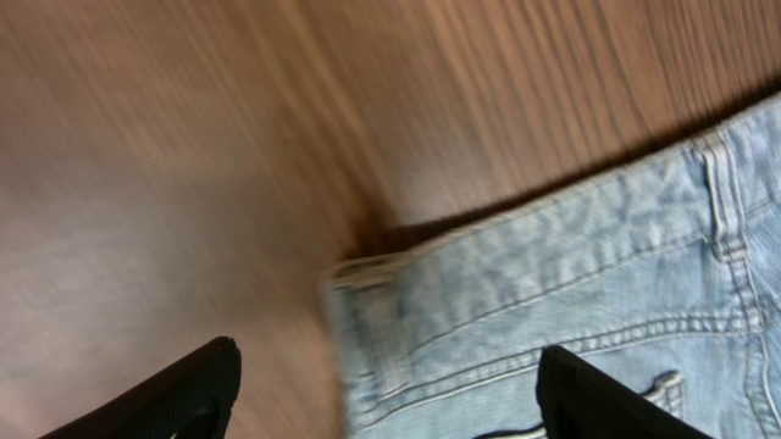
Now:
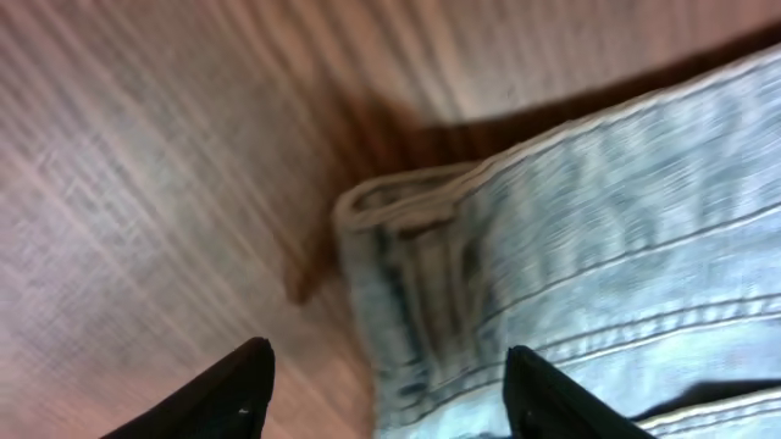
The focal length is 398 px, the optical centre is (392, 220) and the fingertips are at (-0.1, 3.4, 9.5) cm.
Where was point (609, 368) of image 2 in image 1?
[506, 390]
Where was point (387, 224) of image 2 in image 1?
[351, 285]
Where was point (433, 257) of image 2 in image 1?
[380, 304]
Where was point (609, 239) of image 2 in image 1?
[489, 297]
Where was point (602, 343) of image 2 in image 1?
[498, 370]
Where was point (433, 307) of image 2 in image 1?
[380, 336]
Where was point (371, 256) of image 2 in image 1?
[343, 304]
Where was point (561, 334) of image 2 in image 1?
[470, 363]
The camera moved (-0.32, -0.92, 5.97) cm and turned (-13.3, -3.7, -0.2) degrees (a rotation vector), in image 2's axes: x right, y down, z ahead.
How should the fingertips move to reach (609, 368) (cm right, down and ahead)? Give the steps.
In image 1: (506, 390)
Lens distortion: small
Corrected for the turn = (506, 390) rotated by (13.3, 3.7, 0.2) degrees = (525, 292)
Parallax in x = 525 − 609 = -84 px
Pixels from centre = 525 − 392 = 133 px
Depth = (focal length × move right − pixels from centre × move ahead) / parallax = (398 × (-0.32) − 133 × 5.97) / (-84) = (-127.36 − 794.01) / (-84) = -921.37 / (-84) = 11.0 cm
Right of the camera ≈ 6.1 cm
Down from the camera ≈ 4.2 cm
From the fingertips = (right, down, depth) − fingertips = (6.1, 4.2, 11.0) − (-0.1, 3.4, 9.5) = (6.2, 0.8, 1.5) cm
Is that point where the fingertips would close? no
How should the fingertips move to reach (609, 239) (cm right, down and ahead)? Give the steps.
In image 1: (489, 297)
Lens distortion: small
Corrected for the turn = (489, 297) rotated by (13.3, 3.7, 0.2) degrees = (515, 205)
Parallax in x = 515 − 609 = -94 px
Pixels from centre = 515 − 392 = 123 px
Depth = (focal length × move right − pixels from centre × move ahead) / parallax = (398 × (-0.32) − 123 × 5.97) / (-94) = (-127.36 − 734.31) / (-94) = -861.67 / (-94) = 9.2 cm
Right of the camera = (x − centre x) × depth / focal length = (609 − 392) × 9.2 / 398 = 5.0 cm
Down from the camera = (y − centre y) × depth / focal length = (239 − 220) × 9.2 / 398 = 0.4 cm
From the fingertips = (right, down, depth) − fingertips = (5.0, 0.4, 9.2) − (-0.1, 3.4, 9.5) = (5.1, -3.0, -0.3) cm
Is that point where the fingertips would close? no
